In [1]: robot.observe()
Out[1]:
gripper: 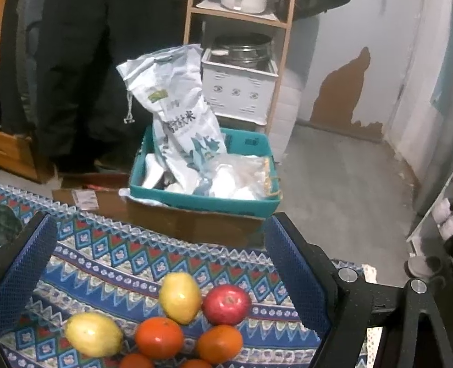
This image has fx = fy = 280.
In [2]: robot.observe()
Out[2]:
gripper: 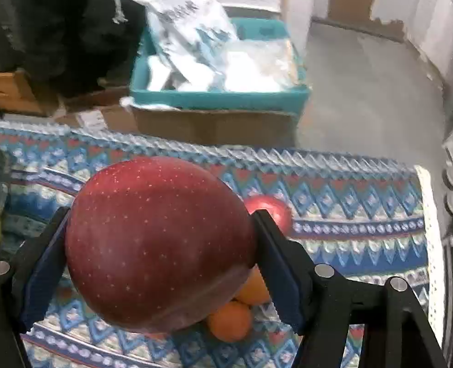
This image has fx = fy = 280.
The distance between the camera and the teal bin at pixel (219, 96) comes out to 50.3 cm.
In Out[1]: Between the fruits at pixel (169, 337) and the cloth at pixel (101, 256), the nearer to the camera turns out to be the fruits.
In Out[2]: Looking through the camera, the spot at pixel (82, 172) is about 36.0 cm away.
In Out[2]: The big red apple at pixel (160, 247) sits 7.8 cm from the camera.
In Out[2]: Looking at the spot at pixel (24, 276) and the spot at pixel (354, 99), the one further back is the spot at pixel (354, 99).
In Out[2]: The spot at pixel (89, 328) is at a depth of 27.2 cm.
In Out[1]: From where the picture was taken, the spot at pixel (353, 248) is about 106.1 cm away.
